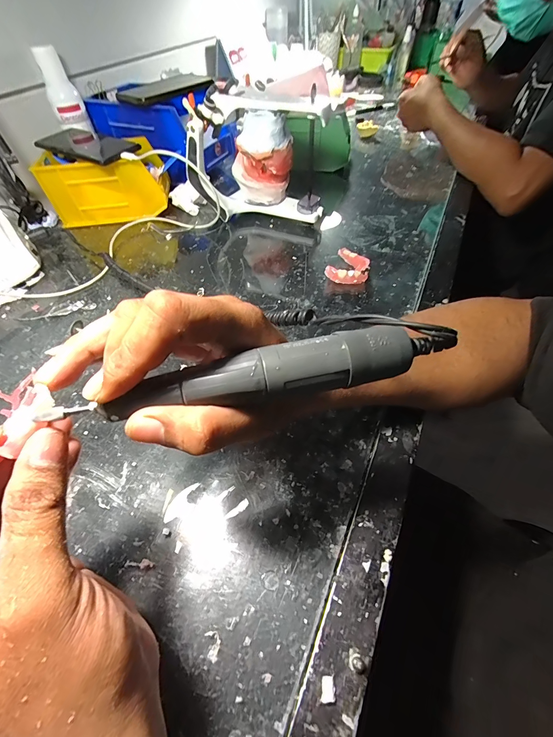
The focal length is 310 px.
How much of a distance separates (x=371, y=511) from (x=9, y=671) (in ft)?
0.67

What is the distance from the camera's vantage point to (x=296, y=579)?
206mm

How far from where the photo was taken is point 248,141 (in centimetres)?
41.2

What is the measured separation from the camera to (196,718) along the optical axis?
0.17 meters

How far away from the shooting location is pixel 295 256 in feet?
1.42

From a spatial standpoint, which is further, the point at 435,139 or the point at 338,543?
the point at 435,139

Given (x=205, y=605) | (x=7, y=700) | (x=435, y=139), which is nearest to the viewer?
(x=7, y=700)

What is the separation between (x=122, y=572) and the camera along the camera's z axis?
0.686ft

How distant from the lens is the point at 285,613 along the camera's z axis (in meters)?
0.20

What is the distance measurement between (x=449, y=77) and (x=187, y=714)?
111.1cm

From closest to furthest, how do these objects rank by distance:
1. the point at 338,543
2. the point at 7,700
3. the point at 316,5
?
1. the point at 7,700
2. the point at 338,543
3. the point at 316,5

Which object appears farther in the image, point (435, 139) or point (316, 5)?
point (316, 5)

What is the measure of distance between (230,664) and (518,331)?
305 mm

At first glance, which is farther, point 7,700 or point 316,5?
point 316,5

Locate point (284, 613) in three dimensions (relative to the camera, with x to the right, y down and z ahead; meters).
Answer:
(0.005, 0.153, 0.195)

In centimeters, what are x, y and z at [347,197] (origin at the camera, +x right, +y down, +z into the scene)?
(12.5, -30.0, 54.7)

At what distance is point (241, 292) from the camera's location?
1.287ft

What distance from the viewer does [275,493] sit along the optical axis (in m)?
0.24

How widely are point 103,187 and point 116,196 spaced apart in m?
0.02

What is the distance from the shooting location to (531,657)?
24.3cm

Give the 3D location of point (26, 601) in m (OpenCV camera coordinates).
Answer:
(-0.085, 0.079, 0.106)

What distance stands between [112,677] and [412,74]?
4.696ft

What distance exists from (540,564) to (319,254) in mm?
404
